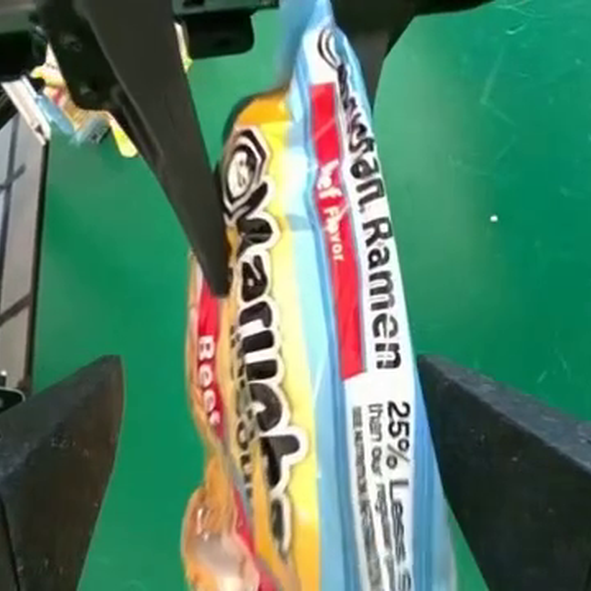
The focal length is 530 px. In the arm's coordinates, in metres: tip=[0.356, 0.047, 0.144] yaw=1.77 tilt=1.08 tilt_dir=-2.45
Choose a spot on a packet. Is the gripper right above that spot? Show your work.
Packet: pixel (307, 281)
Spot straight below the gripper: (280, 385)
Offset right in the image ≈ 0.016 m
Offset up in the image ≈ 0.012 m
Image right, in the arm's axes = (cos(yaw), sin(yaw)) = (cos(1.77), sin(1.77)) = (-0.198, 0.980)
Image up, in the arm's axes = (-sin(yaw), cos(yaw)) = (-0.980, -0.198)
Move = offset right * image right + offset up * image up = 0.016 * (-0.198, 0.980) + 0.012 * (-0.980, -0.198) = (-0.015, 0.013) m
Goal = tip + move = (0.356, 0.047) + (-0.015, 0.013) = (0.341, 0.060) m
Length of the move = sqrt((-0.015)^2 + 0.013^2) = 0.01985 m
Lined up (within 0.02 m)? 0.01985 < 0.02, so yes
